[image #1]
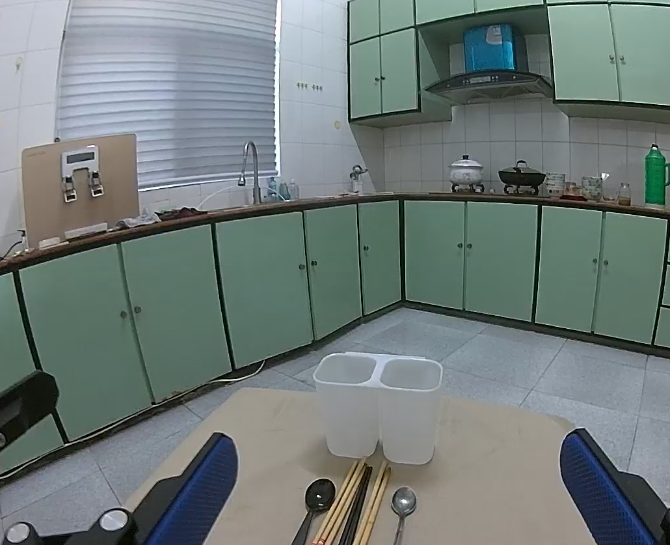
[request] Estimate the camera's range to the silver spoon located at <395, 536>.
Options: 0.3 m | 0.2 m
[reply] 0.3 m
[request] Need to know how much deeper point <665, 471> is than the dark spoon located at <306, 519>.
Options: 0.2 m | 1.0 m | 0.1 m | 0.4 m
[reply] 0.4 m
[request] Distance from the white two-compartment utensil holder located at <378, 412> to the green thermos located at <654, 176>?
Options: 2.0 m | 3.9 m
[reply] 2.0 m
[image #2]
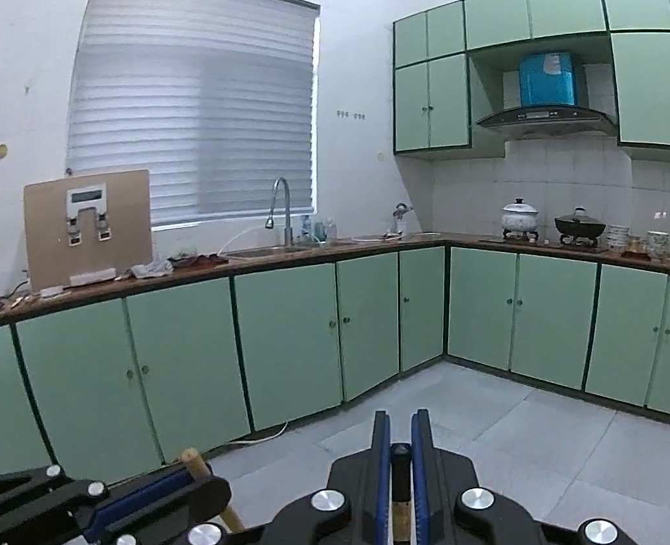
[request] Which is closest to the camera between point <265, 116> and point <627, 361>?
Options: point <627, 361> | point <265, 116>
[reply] point <627, 361>
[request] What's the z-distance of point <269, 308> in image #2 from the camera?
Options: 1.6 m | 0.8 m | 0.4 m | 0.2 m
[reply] 1.6 m
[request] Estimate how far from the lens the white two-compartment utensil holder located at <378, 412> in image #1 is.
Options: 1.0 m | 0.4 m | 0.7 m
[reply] 0.4 m
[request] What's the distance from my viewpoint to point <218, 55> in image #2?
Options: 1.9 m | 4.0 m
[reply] 1.9 m
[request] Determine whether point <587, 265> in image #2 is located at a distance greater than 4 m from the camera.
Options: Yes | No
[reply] No
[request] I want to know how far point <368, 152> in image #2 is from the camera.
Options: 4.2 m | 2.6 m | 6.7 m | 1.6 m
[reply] 2.6 m
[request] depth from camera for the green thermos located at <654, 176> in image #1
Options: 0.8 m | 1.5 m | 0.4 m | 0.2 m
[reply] 1.5 m
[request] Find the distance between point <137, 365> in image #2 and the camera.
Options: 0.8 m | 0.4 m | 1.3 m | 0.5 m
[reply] 1.3 m
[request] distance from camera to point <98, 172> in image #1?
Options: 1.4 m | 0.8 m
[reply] 1.4 m
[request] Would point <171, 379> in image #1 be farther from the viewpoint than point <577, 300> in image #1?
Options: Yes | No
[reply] No
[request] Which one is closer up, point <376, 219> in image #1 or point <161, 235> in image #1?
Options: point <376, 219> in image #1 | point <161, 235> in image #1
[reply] point <161, 235> in image #1
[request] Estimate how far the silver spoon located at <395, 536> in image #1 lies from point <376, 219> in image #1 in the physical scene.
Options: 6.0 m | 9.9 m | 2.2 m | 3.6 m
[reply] 2.2 m
